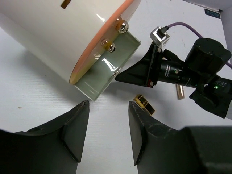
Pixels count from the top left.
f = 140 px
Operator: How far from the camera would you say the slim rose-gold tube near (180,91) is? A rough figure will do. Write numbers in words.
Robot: Five hundred fourteen millimetres
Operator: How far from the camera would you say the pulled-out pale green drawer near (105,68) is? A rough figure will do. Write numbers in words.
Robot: Three hundred fifty-seven millimetres
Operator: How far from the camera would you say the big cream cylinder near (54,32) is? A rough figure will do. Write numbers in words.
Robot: One hundred ninety-five millimetres
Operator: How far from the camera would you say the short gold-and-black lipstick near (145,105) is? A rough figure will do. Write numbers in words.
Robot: Four hundred forty-five millimetres
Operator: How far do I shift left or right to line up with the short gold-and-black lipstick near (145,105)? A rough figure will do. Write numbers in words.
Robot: One hundred four millimetres to the right
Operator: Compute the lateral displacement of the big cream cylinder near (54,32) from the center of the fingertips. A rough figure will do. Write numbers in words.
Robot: Seventy-seven millimetres to the left
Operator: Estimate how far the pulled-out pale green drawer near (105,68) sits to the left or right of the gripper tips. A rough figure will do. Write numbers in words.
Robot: Sixteen millimetres to the left
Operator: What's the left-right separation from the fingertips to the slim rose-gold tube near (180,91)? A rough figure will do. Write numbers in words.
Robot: Two hundred forty-seven millimetres to the right
